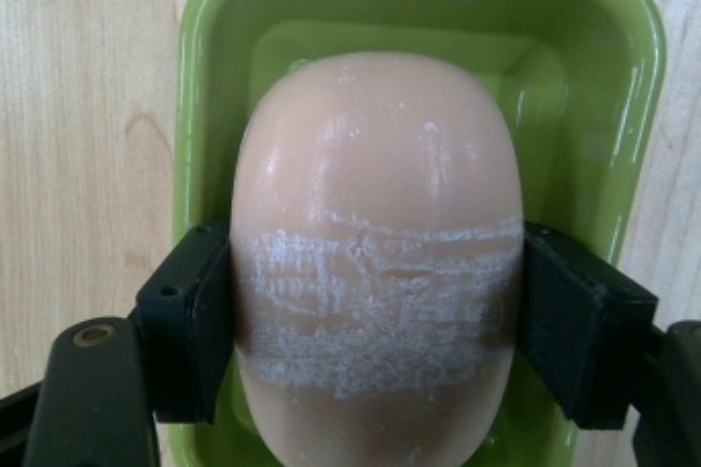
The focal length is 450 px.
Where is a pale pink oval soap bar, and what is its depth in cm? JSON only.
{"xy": [374, 265], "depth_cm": 6.5}
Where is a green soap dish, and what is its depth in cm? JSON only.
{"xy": [609, 91], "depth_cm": 8.3}
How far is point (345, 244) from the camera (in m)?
0.065
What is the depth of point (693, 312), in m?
0.120
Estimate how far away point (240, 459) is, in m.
0.111
